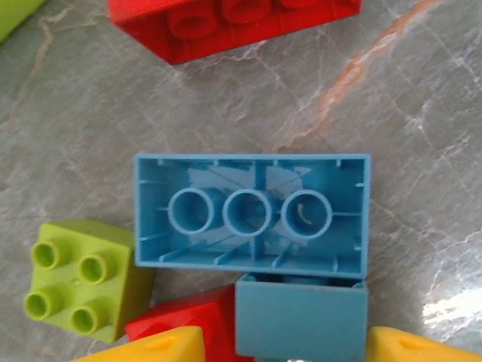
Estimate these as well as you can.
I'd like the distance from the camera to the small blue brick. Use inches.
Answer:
Approximately 3.3 inches.
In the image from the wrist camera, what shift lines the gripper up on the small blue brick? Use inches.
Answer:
0.2 inches right and 0.5 inches up, roughly.
